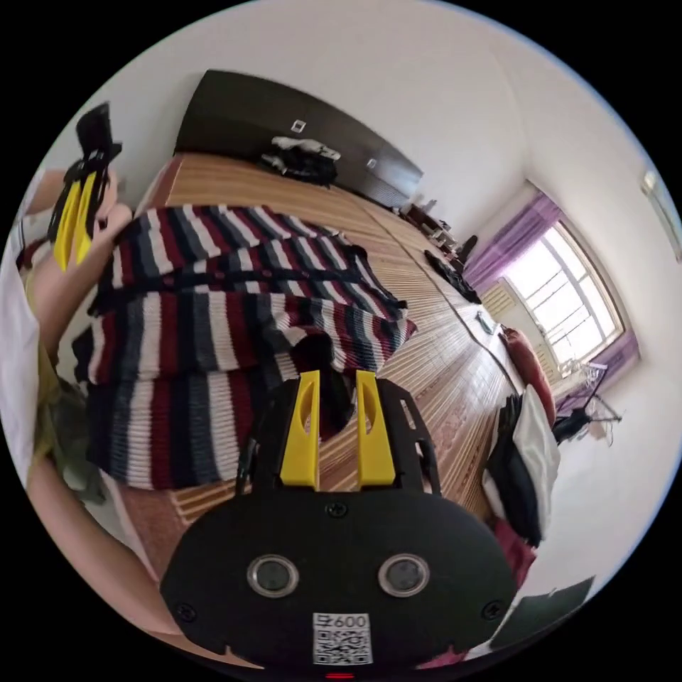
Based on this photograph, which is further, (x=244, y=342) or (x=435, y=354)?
(x=435, y=354)

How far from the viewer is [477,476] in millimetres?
291

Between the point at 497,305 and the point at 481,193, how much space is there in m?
1.879

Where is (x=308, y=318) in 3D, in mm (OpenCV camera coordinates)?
(-50, -49, 307)

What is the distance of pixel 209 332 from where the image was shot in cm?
22.2

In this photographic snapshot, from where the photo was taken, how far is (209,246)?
281 millimetres

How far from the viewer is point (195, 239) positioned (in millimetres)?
274

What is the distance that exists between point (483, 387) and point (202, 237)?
76.3cm

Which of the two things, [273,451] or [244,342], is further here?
[244,342]

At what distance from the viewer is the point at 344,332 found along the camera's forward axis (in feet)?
1.078

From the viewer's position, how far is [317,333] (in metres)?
0.253

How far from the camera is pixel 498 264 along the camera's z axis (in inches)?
101.62

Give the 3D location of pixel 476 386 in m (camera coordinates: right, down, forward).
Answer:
(0.368, 0.097, 0.470)

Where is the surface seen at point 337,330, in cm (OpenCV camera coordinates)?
(-0.5, -3.2, 32.5)

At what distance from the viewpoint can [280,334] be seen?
24.9 centimetres

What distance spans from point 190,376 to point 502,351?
44.99 inches

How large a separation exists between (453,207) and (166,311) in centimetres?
316.2

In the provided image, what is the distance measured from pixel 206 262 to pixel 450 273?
3.836 feet

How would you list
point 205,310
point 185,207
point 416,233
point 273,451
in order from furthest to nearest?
1. point 416,233
2. point 185,207
3. point 205,310
4. point 273,451

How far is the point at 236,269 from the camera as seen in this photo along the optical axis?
301 millimetres

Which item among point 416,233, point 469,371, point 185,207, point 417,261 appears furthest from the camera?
point 416,233

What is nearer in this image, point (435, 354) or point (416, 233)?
point (435, 354)

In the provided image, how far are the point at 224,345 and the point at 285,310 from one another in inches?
4.19
